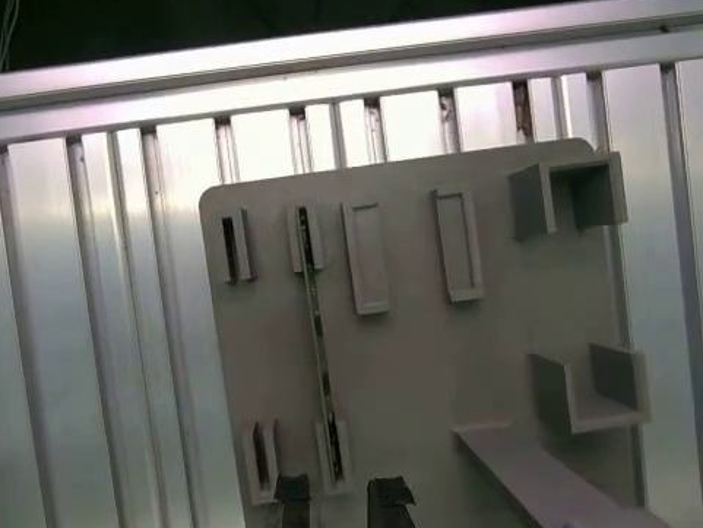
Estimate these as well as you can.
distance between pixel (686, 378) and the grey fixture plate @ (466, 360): 12.2 centimetres.
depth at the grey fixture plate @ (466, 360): 30.6 centimetres.
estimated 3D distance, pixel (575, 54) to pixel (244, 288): 21.4 centimetres.
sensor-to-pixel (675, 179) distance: 32.4 centimetres.
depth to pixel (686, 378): 32.3 centimetres.
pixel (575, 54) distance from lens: 31.8 centimetres.
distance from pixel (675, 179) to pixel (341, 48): 19.2 centimetres.
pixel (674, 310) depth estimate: 32.3 centimetres.
